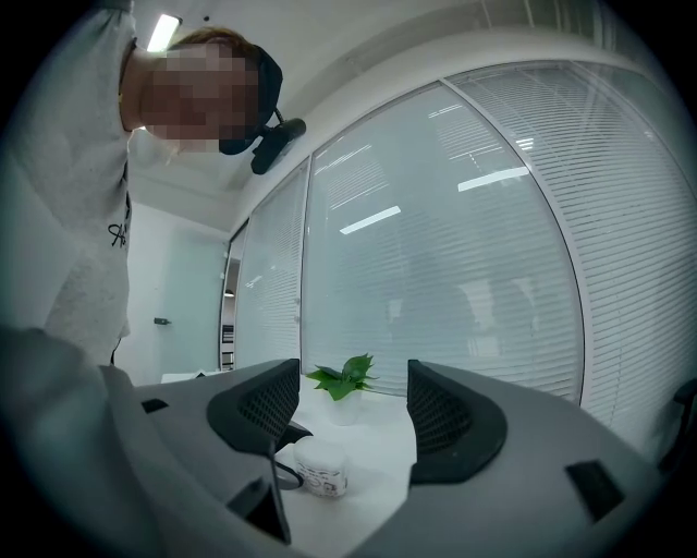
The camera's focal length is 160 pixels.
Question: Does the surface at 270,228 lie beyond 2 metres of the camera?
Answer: No

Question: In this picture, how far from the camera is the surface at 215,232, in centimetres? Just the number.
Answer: 199.8

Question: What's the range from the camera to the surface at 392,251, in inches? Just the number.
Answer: 22.9

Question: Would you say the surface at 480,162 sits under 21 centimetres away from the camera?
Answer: No

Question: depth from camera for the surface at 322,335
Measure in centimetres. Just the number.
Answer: 70.6

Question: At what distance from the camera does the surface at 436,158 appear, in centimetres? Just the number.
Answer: 51.8

